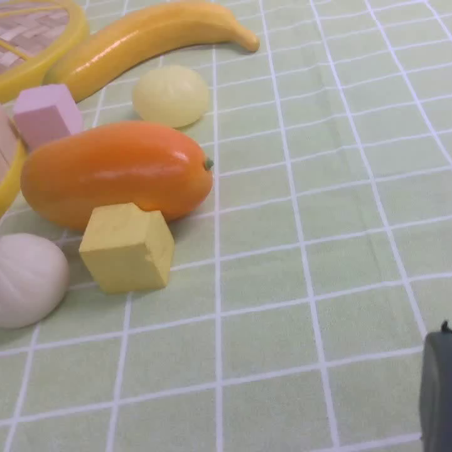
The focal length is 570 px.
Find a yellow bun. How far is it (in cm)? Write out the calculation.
Location: (172, 96)
Opposite edges: (132, 96), (210, 96)
Size in the image = 210 - 132 = 78 px
Physical size ~ 5.9 cm
Depth = focal length * physical size / size in the image = 570 * 5.9 / 78 = 43.1 cm
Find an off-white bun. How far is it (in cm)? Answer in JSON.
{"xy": [17, 280], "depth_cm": 29.7}
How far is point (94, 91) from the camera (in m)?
0.489
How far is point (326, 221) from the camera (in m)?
0.333
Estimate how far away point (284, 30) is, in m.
0.519
